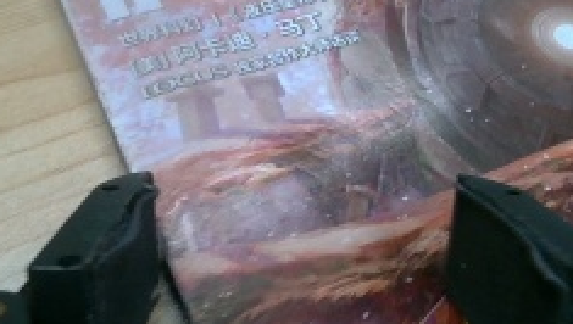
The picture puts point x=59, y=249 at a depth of 2.6 in.
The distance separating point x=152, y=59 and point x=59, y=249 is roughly 3.0 in.
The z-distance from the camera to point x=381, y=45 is 5.6 in.
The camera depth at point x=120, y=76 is 5.1 in.
